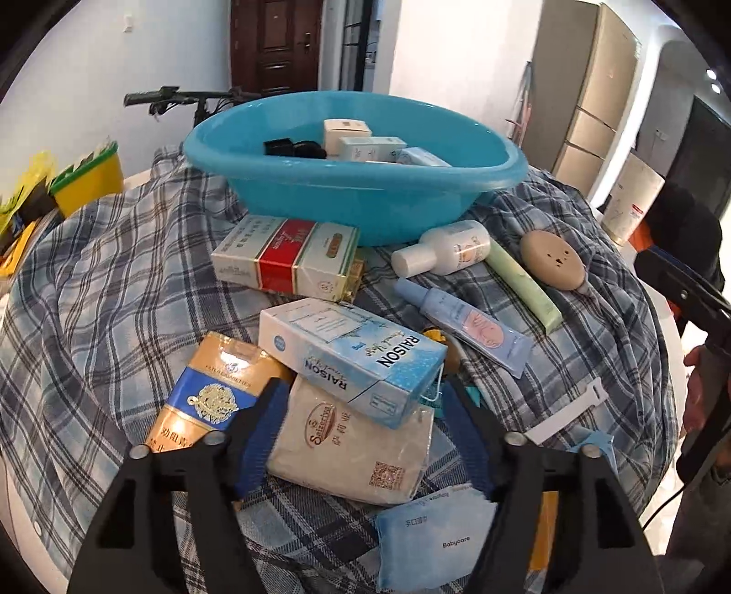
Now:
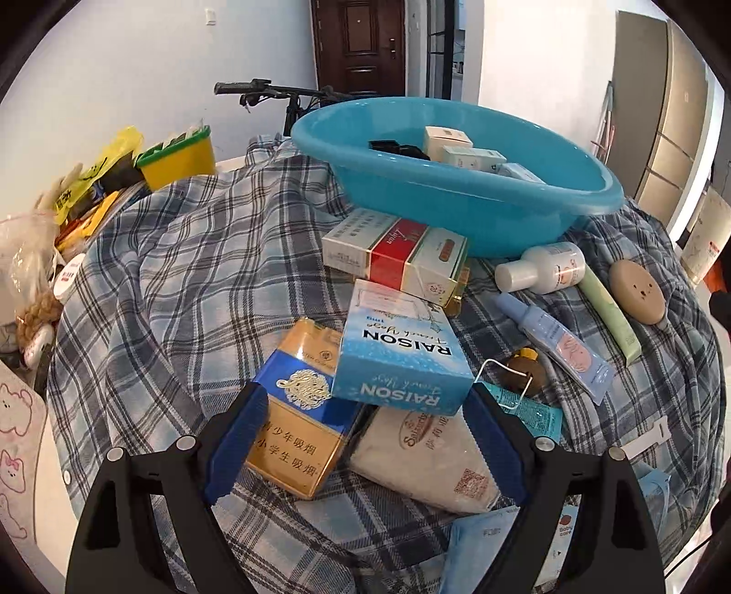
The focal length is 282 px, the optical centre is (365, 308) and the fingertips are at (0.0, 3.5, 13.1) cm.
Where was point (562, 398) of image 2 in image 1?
[476, 376]
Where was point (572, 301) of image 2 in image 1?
[479, 277]
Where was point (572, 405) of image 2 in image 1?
[488, 382]
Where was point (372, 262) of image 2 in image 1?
[261, 270]
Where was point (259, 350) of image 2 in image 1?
[168, 370]
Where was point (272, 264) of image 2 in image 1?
[172, 282]
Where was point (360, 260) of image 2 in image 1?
[249, 270]
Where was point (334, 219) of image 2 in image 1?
[231, 226]
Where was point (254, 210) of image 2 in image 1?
[157, 227]
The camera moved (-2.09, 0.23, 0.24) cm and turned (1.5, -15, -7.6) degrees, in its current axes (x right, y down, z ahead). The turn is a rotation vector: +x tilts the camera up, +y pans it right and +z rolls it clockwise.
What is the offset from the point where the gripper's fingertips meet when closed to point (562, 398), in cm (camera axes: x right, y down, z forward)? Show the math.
In image 1: (476, 376)
Lens distortion: too large to triangulate
Estimated depth ~ 13.9 cm
Right of the camera ~ 12.5 cm
Down from the camera ~ 5.6 cm
From the fingertips = (right, down, depth) - fingertips = (12.5, 5.6, 13.9) - (0.0, 3.5, 13.1) = (12.5, 2.1, 0.8) cm
Between the fingers? no
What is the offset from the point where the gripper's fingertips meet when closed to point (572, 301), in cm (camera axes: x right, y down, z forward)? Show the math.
In image 1: (479, 277)
Lens distortion: too large to triangulate
Estimated depth ~ 19.6 cm
Right of the camera ~ 18.0 cm
Down from the camera ~ -0.7 cm
From the fingertips = (right, down, depth) - fingertips = (18.0, -0.7, 19.6) - (0.0, 3.5, 13.1) = (18.0, -4.2, 6.5) cm
Between the fingers? no
